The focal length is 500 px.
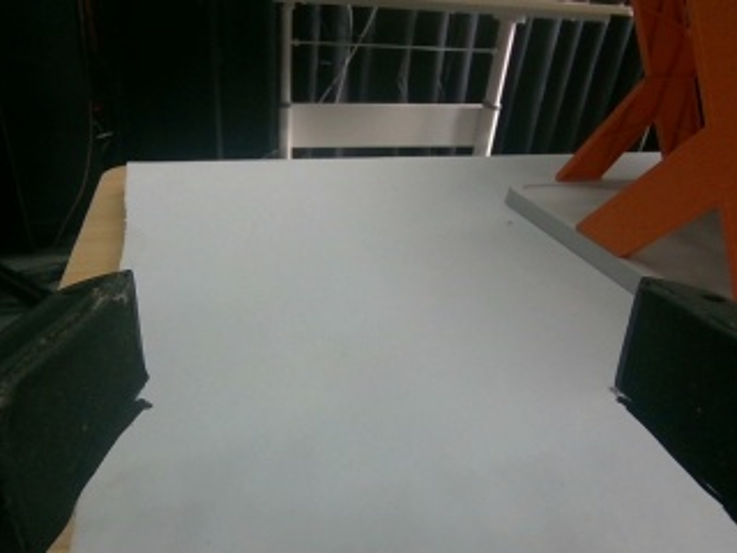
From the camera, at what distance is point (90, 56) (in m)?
1.25

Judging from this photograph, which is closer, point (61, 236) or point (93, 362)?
point (93, 362)

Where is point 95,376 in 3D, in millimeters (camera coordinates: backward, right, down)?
(-73, -42, 15)

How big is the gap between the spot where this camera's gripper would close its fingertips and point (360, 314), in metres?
0.12

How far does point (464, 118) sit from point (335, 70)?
0.49m

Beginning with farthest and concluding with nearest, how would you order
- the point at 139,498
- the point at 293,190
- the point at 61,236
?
1. the point at 61,236
2. the point at 293,190
3. the point at 139,498

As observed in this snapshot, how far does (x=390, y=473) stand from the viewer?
0.16 m

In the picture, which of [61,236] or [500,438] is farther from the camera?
[61,236]

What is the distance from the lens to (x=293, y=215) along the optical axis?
32.1cm

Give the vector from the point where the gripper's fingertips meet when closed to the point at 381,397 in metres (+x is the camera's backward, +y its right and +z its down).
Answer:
(-0.074, 0.002, 0.039)

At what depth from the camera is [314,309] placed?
23.1 cm

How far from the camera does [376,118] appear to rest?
5.362 ft

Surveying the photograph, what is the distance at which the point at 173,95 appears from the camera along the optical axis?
1.36 m

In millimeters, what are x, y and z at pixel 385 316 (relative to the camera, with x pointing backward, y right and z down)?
(-232, 8, 19)

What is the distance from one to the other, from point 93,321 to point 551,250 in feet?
0.93

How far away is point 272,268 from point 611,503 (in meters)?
0.18

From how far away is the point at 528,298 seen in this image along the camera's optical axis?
0.26m

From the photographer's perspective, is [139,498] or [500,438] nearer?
[139,498]

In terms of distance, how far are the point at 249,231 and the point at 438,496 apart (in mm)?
192

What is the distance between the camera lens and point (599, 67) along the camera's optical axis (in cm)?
173.1

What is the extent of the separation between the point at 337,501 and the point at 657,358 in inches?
3.88

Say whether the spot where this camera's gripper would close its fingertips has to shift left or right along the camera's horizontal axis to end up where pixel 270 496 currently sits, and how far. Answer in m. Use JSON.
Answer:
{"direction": "left", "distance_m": 0.032}

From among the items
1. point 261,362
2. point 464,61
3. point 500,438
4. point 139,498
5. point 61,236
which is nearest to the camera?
point 139,498

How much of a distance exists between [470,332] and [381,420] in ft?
0.23

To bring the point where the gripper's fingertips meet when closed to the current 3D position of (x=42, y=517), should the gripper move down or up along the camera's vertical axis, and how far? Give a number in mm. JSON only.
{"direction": "down", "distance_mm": 24}

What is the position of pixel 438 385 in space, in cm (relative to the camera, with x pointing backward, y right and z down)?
(-19.6, 2.7, 4.2)

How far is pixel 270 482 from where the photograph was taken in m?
0.15
